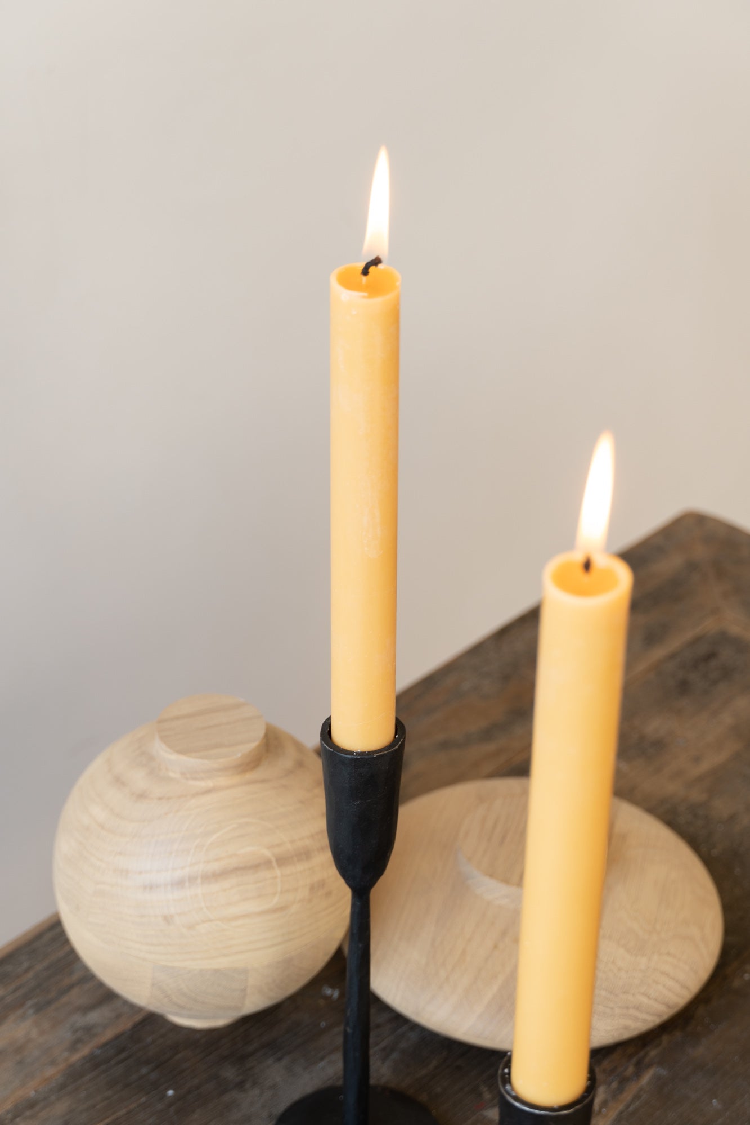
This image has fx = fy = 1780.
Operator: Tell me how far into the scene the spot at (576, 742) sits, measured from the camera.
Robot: 17.7in.
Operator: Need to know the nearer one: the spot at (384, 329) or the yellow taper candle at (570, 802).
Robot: The yellow taper candle at (570, 802).
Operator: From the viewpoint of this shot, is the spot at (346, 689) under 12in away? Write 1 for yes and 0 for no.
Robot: 0
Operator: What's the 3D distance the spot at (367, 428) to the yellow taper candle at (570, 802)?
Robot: 5.9in.
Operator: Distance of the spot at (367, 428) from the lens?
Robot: 21.8in.
